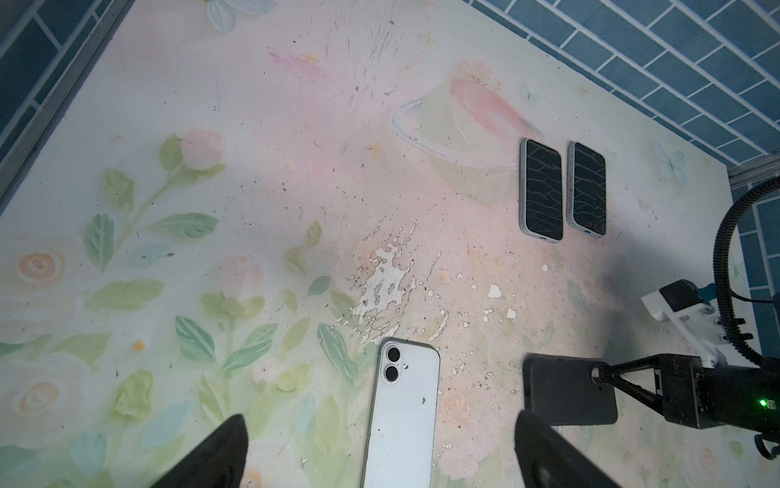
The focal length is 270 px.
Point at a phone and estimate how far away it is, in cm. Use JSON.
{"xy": [399, 453], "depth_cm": 28.2}
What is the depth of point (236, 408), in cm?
24.8
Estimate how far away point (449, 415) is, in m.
0.307
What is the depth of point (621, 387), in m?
0.349
